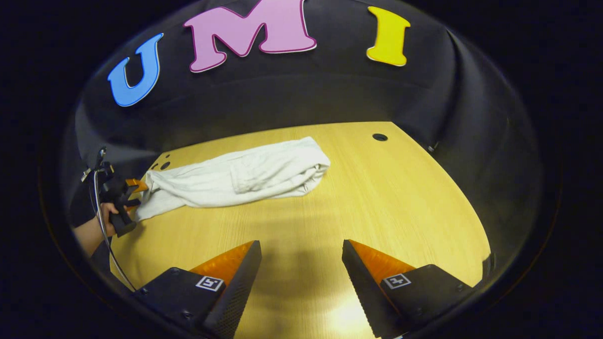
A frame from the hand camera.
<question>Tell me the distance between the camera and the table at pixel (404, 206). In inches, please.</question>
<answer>11.1 inches</answer>
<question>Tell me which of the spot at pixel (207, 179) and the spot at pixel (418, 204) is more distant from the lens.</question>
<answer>The spot at pixel (207, 179)</answer>
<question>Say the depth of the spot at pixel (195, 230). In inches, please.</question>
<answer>10.7 inches</answer>
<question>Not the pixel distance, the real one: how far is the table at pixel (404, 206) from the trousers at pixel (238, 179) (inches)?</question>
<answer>14.8 inches</answer>
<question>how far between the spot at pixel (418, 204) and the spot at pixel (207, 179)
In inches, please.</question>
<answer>20.9 inches</answer>
